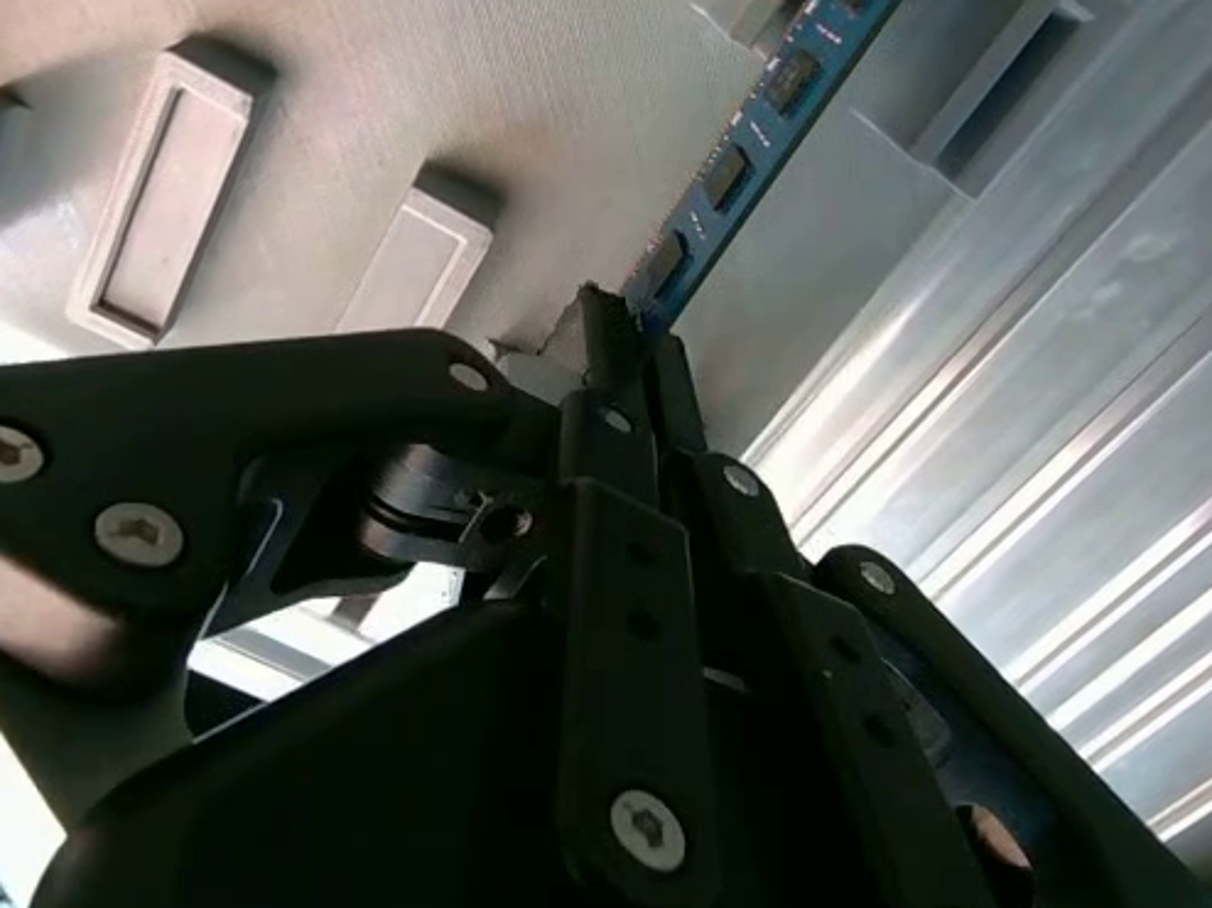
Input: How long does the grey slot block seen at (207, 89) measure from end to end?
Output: Approx. 60 millimeters.
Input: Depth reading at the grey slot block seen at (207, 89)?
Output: Approx. 166 millimeters.
